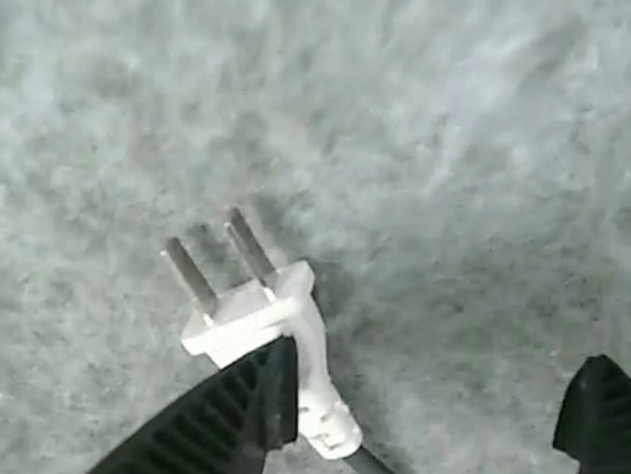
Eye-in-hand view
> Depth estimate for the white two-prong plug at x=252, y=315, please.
4.9in.
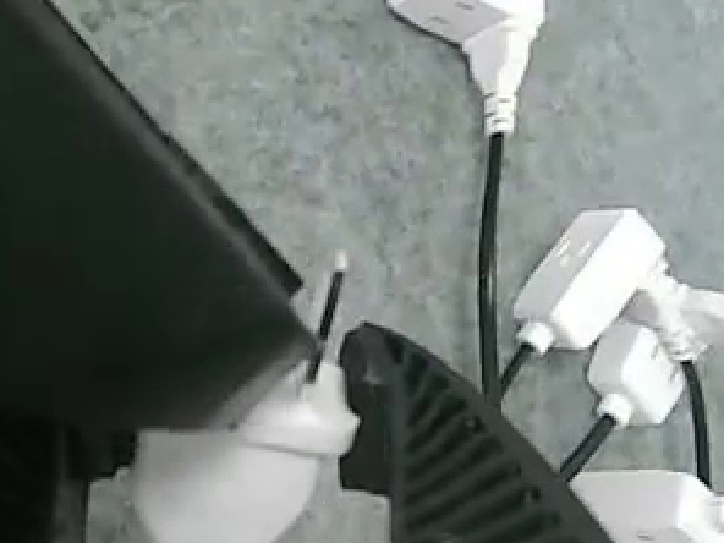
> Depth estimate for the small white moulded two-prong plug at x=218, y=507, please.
4.8in.
